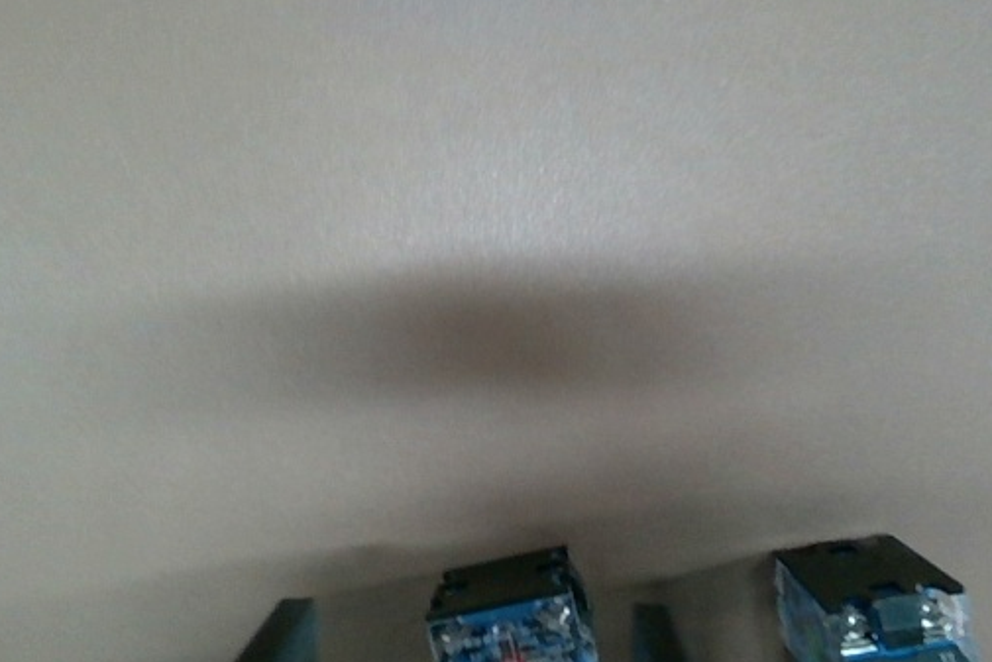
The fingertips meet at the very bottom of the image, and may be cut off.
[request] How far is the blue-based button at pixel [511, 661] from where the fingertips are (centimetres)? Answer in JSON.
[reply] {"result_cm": 0.8}
